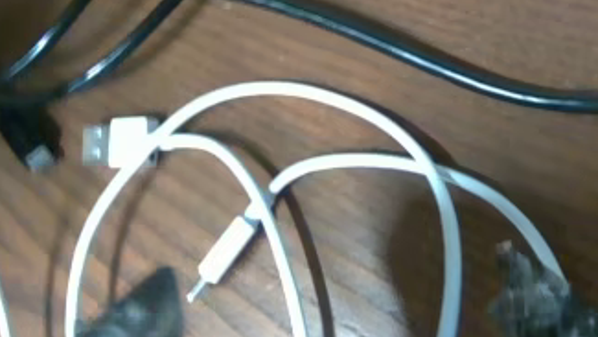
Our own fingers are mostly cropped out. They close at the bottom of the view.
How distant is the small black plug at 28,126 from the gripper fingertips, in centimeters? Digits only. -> 14.0
